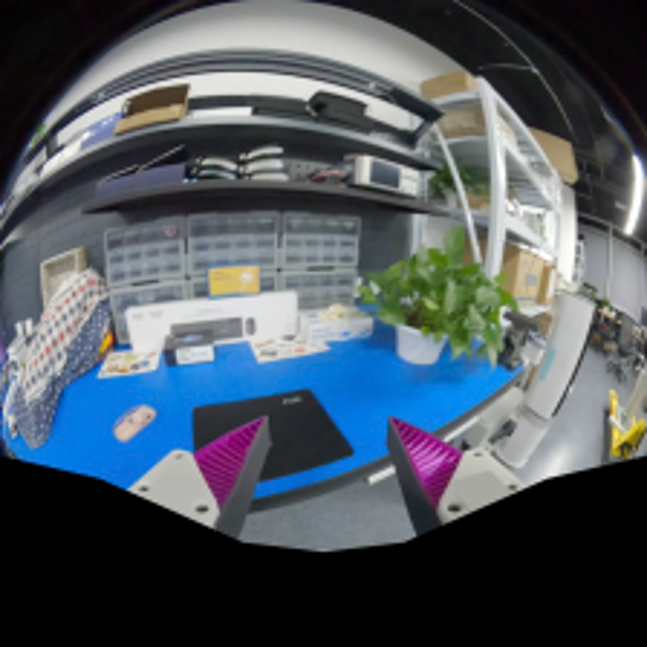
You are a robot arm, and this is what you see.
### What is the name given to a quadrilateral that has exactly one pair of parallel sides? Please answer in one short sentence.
It is called a trapezoid, or a trapezium in British usage.

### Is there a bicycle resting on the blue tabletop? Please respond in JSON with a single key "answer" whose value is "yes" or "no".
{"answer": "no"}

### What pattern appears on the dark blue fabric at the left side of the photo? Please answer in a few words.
Small white dots

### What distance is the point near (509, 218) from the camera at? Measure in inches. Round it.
~27 in

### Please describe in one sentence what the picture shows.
A wide-angle view shows a workspace with assorted items on and above a table, shelving to the right, and a pair of gripper fingers in the foreground.

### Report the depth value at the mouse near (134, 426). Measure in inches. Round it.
~14 in

